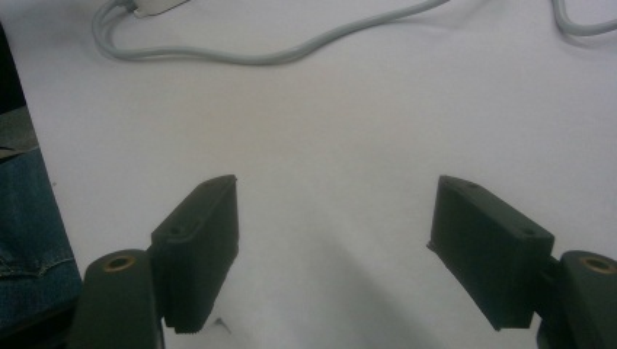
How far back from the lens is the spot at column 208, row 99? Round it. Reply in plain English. The spot at column 208, row 99 sits about 24 cm away.
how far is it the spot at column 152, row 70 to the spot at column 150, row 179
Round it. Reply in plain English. About 12 cm apart.
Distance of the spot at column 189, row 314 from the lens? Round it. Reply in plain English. I'd estimate 7 cm.
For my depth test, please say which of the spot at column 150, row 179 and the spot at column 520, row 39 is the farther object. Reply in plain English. The spot at column 520, row 39 is further.
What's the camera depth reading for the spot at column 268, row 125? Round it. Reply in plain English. 21 cm.
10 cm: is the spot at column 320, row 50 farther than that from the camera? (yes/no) yes
